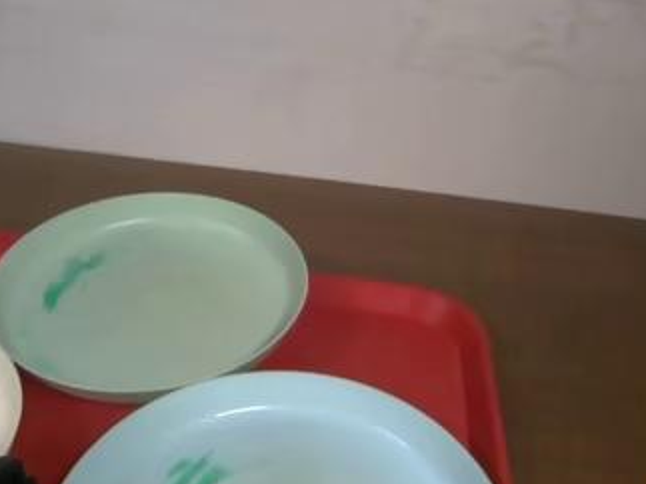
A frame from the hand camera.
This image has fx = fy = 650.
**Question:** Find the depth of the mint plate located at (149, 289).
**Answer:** 419mm

